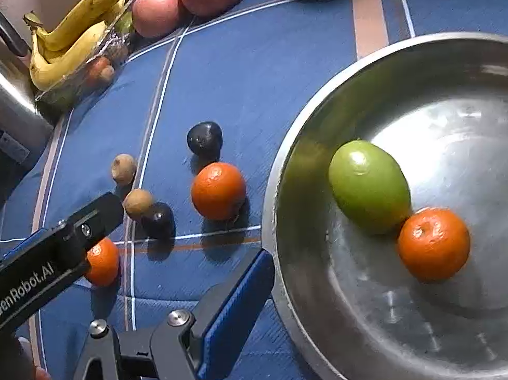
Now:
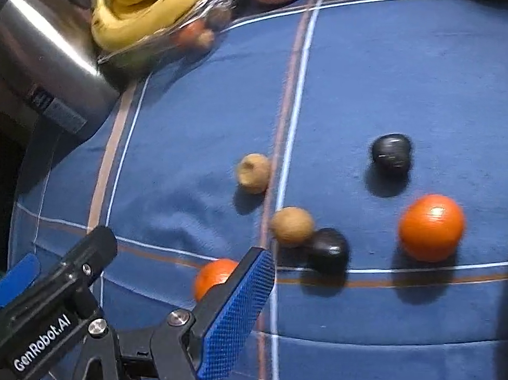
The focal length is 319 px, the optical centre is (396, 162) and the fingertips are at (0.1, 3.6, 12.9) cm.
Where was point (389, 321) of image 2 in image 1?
[200, 278]
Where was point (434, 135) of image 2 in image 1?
[242, 118]
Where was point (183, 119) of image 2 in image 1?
[90, 140]
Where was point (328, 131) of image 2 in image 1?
[173, 131]
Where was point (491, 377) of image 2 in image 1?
[283, 336]
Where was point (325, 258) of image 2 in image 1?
[152, 224]
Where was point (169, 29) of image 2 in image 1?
[80, 68]
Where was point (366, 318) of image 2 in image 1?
[186, 277]
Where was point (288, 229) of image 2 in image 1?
[131, 204]
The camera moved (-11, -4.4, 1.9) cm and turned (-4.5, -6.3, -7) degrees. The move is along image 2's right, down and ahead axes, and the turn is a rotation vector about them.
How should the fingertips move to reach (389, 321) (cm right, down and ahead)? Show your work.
Match in image 1: (200, 278)
Lens distortion: too large to triangulate
Depth by eye: about 16.7 cm
Right of the camera: about -0.4 cm
Down from the camera: about 9.1 cm
From the fingertips = (right, down, depth) - fingertips = (-0.4, 9.1, 16.7) - (0.1, 3.6, 12.9) = (-0.5, 5.5, 3.8) cm
Is that point where the fingertips would close? no
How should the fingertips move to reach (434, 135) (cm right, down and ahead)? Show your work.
Match in image 1: (242, 118)
Lens distortion: too large to triangulate
Depth by eye: about 20.7 cm
Right of the camera = (x - centre x) * depth / focal length = (434 - 396) * 20.7 / 319 = 2.5 cm
Down from the camera = (y - centre y) * depth / focal length = (135 - 162) * 20.7 / 319 = -1.8 cm
From the fingertips = (right, down, depth) - fingertips = (2.5, -1.8, 20.7) - (0.1, 3.6, 12.9) = (2.4, -5.4, 7.8) cm
Is that point where the fingertips would close? no
